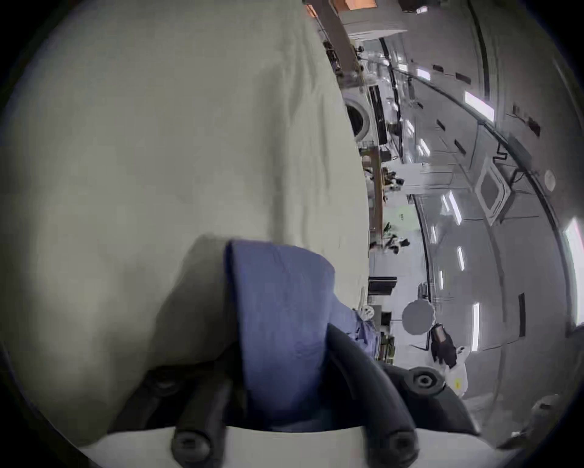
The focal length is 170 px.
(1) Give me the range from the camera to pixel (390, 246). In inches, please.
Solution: 160.0 inches.
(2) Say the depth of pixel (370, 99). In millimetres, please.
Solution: It's about 1020 millimetres away.
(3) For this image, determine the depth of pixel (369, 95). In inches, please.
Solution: The depth is 39.1 inches.
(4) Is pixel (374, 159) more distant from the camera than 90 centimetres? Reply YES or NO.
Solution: YES.
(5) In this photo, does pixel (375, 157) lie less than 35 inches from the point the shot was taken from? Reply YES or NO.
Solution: NO.
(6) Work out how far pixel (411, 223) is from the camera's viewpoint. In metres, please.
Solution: It's roughly 4.804 metres from the lens.
